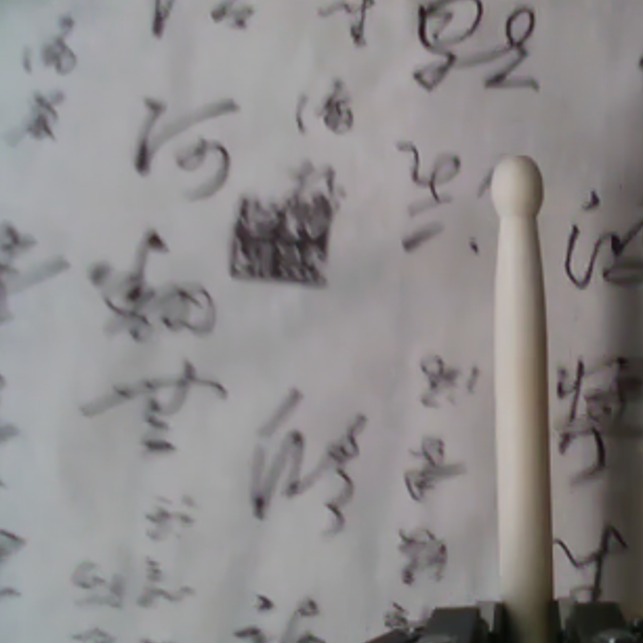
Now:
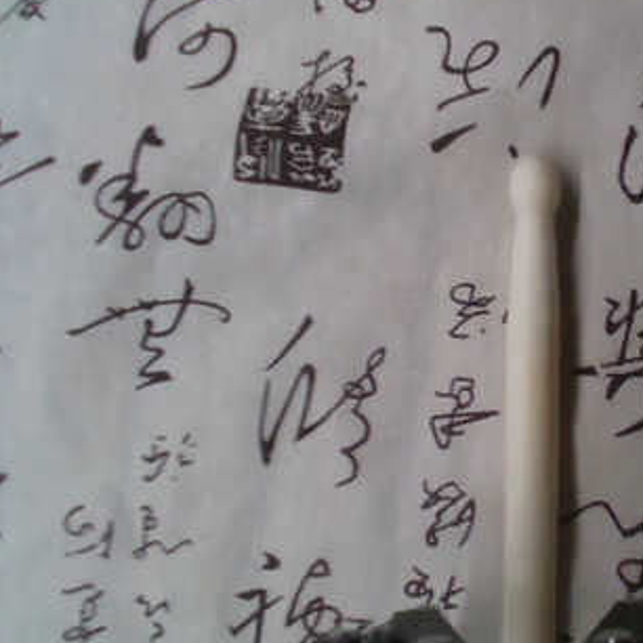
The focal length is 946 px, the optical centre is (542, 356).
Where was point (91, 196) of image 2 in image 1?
[101, 294]
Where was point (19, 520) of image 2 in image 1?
[34, 576]
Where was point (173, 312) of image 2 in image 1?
[175, 390]
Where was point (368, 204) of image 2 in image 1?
[349, 295]
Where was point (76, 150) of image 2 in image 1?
[87, 253]
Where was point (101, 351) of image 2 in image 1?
[110, 426]
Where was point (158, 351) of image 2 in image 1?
[162, 425]
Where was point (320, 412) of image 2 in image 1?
[308, 473]
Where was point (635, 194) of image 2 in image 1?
[580, 281]
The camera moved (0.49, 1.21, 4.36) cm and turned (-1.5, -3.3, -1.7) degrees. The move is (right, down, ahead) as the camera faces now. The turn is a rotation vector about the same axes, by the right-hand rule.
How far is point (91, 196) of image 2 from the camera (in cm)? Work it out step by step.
In image 1: (101, 294)
Lens distortion: small
Without the rotation = (101, 294) rotated by (1.5, 3.3, 1.7) degrees = (167, 259)
Shift in x = 167 - 91 = 76 px
Pixels from centre = 167 - 542 = -375 px
Depth = (focal length · move right - pixels from centre · move ahead) / shift = (946 · 0.49 - (-375) · 4.36) / 76 = (463.54 - (-1635)) / 76 = 2098.54 / 76 = 27.6 cm
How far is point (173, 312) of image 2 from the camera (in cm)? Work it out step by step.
In image 1: (175, 390)
Lens distortion: small
Without the rotation = (175, 390) rotated by (1.5, 3.3, 1.7) degrees = (236, 355)
Shift in x = 236 - 173 = 63 px
Pixels from centre = 236 - 542 = -306 px
Depth = (focal length · move right - pixels from centre · move ahead) / shift = (946 · 0.49 - (-306) · 4.36) / 63 = (463.54 - (-1334.16)) / 63 = 1797.7 / 63 = 28.5 cm
